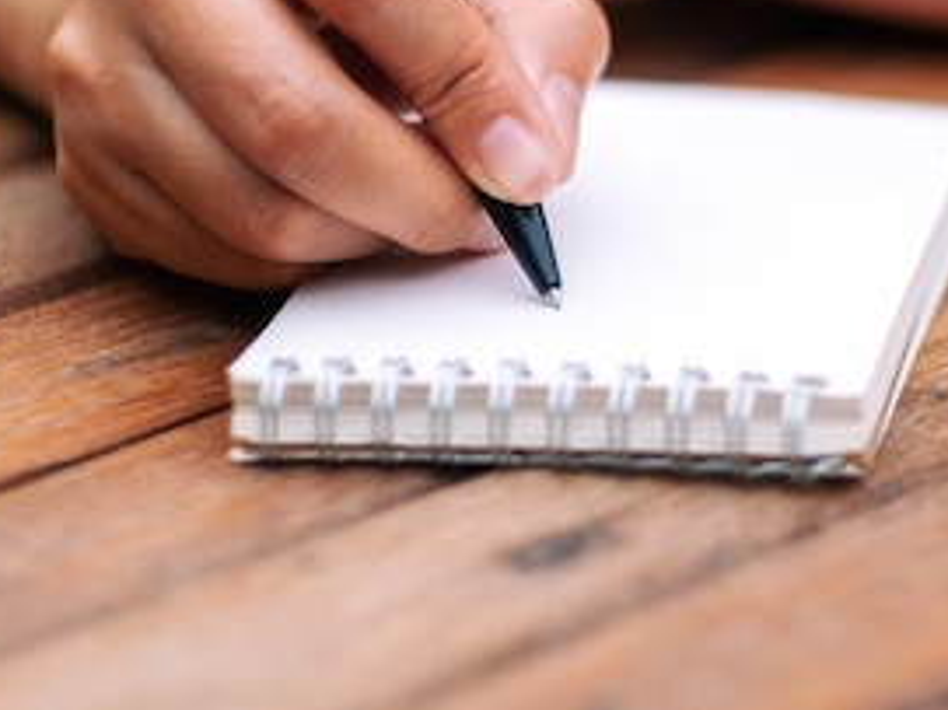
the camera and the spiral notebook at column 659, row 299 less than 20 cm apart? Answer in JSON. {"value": false}
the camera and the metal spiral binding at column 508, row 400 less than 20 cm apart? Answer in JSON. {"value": false}
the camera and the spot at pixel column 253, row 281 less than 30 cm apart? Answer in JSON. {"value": false}
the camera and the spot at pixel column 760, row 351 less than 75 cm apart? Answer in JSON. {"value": true}
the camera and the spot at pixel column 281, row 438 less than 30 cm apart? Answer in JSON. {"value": false}
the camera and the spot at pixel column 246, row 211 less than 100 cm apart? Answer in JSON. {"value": true}
